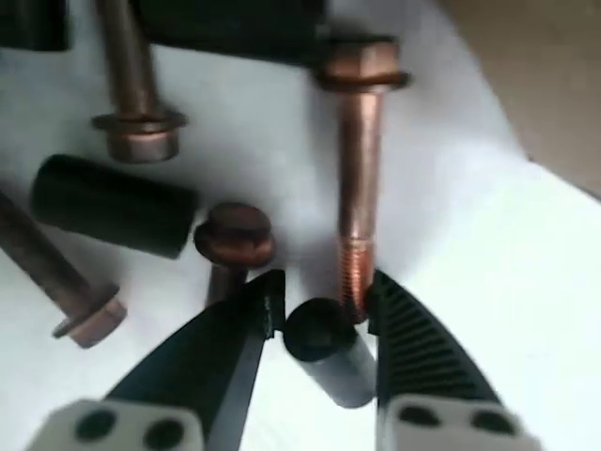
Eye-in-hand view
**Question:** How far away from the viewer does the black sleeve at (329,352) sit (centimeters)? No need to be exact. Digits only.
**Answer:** 12

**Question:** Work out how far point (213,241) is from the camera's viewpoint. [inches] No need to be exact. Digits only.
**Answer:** 4

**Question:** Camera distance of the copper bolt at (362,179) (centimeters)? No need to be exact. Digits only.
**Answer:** 10

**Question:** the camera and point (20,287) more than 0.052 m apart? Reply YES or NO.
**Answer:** YES

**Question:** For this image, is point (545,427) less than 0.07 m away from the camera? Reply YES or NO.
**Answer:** NO

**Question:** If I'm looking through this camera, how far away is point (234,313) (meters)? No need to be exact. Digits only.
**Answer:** 0.11

